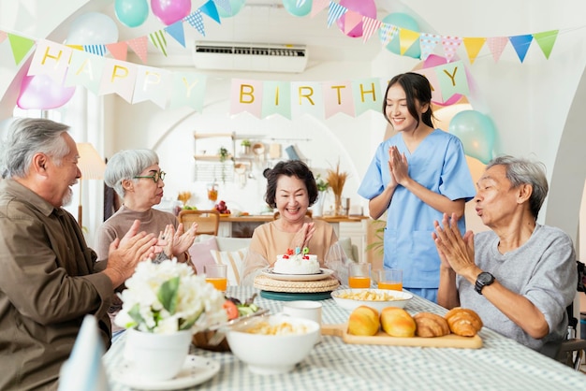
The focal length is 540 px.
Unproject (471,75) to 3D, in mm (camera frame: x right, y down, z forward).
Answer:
(1207, -814, 3660)

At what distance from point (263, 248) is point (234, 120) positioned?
17.3 feet

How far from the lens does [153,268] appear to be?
942 mm

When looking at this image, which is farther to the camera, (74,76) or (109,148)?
(109,148)

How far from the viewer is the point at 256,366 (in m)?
1.00

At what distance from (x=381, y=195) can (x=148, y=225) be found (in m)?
1.02

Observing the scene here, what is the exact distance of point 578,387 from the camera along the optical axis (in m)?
0.96

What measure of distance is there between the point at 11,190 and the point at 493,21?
3.20m

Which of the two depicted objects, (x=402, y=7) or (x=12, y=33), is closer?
(x=12, y=33)

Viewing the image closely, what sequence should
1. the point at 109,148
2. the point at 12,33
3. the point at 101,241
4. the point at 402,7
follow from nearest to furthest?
1. the point at 101,241
2. the point at 12,33
3. the point at 402,7
4. the point at 109,148

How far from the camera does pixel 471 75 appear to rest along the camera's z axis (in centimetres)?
366

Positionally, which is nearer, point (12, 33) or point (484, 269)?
point (484, 269)

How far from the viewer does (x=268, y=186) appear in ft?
8.20

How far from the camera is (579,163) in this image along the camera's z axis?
133 inches

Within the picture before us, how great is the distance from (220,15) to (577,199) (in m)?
2.69

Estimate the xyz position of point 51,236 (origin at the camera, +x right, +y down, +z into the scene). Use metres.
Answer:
(-0.65, 0.11, 1.45)

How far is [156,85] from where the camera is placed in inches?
130

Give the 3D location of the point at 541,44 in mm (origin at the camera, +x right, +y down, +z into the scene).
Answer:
(1472, -896, 3203)

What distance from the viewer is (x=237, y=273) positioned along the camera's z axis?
312cm

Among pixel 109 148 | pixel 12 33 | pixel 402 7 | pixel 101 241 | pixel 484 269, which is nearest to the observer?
pixel 484 269

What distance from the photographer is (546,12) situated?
341cm

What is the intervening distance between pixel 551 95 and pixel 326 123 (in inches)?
167

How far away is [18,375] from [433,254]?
1528 millimetres
